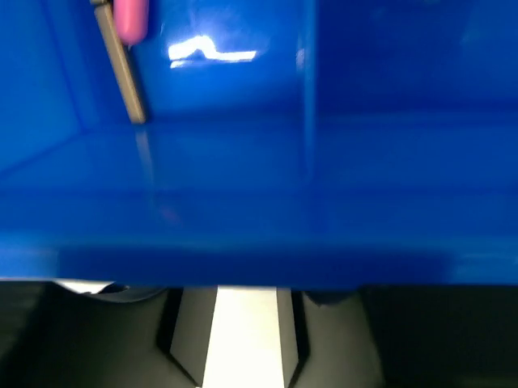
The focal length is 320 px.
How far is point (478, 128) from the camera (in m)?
0.098
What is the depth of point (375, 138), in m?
0.095
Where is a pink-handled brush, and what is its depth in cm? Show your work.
Location: (130, 12)
Edge pixels: (115, 22), (147, 22)
Span in pixels = 147 − 115 = 32 px
True span ≈ 1.1 cm
Depth = focal length × true span / span in pixels = 320 × 1.1 / 32 = 11.0 cm
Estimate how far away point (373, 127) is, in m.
0.104
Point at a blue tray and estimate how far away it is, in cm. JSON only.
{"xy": [341, 157], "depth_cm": 8.6}
